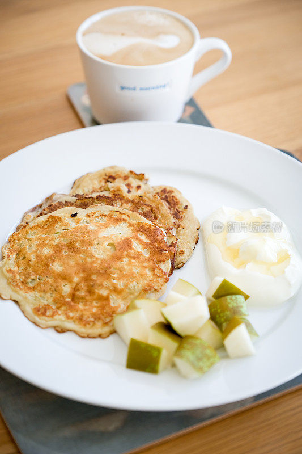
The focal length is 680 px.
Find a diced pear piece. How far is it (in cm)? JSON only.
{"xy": [187, 315], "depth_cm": 38.3}
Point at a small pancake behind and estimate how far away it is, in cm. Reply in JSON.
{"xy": [181, 222], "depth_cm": 45.8}
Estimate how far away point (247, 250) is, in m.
0.43
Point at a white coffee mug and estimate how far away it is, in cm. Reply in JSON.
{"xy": [147, 80], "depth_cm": 48.7}
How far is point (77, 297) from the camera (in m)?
0.41
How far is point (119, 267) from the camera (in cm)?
42.1
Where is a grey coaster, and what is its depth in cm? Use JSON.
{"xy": [88, 119], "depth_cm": 54.6}
